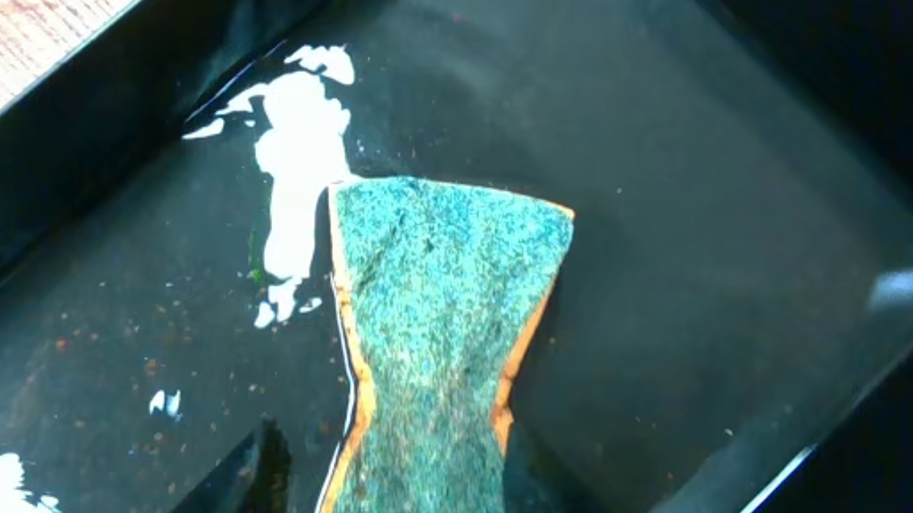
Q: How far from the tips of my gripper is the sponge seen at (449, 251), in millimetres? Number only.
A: 43
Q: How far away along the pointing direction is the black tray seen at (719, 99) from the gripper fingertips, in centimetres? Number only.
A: 9.0
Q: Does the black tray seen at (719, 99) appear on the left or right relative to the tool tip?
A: right
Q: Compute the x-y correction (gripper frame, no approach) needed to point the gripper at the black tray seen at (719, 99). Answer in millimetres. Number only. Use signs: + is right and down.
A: 89, -40
